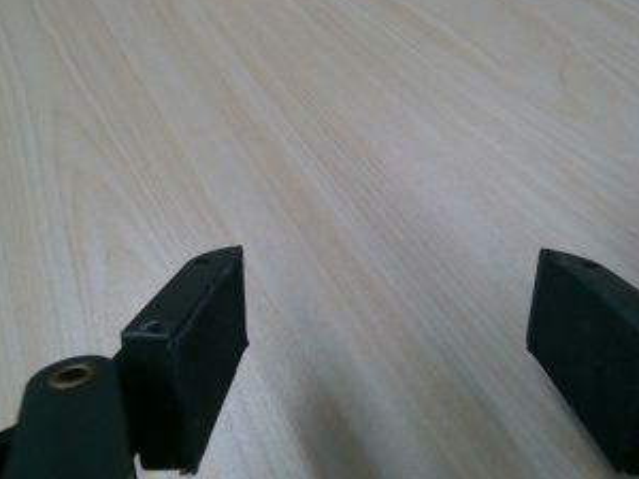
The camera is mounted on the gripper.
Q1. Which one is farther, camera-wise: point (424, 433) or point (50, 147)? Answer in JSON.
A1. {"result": "point (50, 147)"}

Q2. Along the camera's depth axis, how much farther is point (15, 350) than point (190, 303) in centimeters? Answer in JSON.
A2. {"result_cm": 7.1}

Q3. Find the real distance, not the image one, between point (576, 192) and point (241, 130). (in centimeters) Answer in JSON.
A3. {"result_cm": 12.1}

